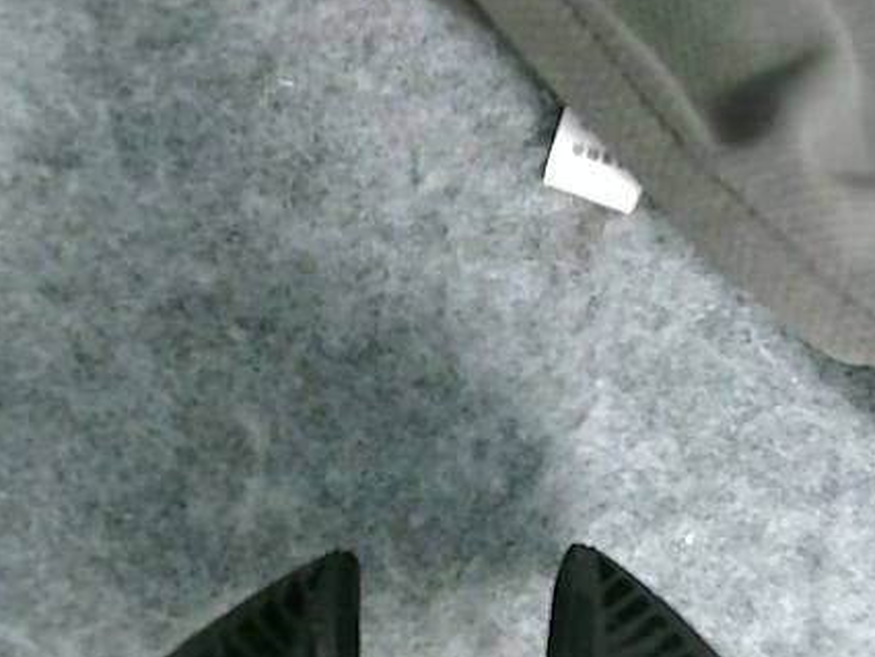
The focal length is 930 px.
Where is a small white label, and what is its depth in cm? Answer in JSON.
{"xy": [591, 159], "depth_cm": 13.6}
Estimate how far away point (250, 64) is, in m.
0.134
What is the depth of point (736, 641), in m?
0.135
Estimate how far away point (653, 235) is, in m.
0.138
